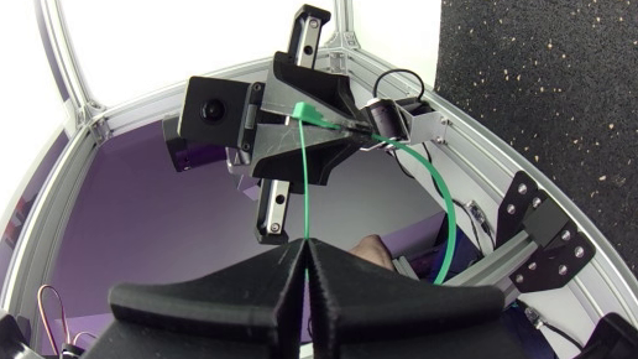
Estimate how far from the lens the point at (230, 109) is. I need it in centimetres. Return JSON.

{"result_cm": 19.4}

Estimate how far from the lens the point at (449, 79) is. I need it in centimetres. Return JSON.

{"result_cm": 41.4}

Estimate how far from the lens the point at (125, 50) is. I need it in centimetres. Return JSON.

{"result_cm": 52.9}

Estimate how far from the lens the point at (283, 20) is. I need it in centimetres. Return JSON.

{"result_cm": 64.4}

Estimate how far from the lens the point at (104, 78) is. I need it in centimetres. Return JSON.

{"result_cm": 54.2}

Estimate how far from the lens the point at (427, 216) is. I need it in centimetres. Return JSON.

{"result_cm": 152.7}

